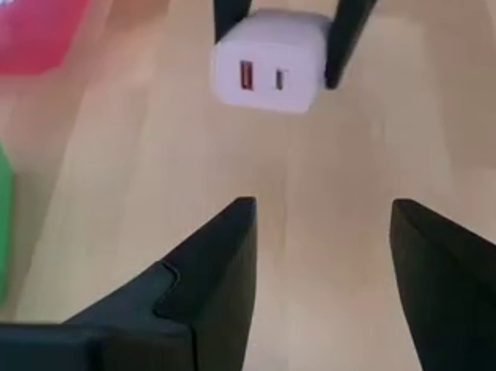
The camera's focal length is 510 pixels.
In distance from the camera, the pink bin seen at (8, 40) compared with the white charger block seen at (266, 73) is farther.
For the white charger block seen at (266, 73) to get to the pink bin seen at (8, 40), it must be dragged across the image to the left.
